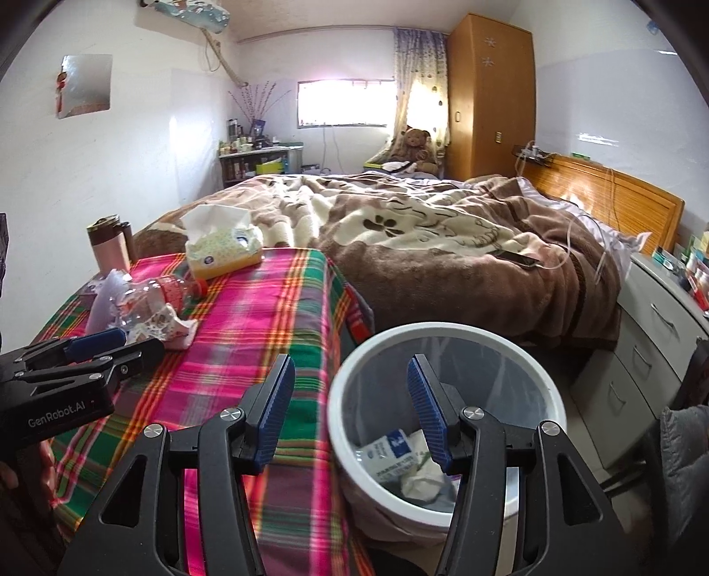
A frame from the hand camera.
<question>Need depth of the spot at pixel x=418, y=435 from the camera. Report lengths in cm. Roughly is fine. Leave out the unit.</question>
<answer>30</answer>
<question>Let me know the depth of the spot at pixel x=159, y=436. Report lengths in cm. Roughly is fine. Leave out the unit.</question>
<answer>6</answer>
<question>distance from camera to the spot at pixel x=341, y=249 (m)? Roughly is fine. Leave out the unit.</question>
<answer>0.68</answer>
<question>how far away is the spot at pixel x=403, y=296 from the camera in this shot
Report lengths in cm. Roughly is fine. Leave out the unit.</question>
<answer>58</answer>
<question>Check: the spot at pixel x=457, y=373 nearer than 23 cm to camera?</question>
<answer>No.</answer>
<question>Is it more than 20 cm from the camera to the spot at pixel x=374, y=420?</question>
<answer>Yes.</answer>
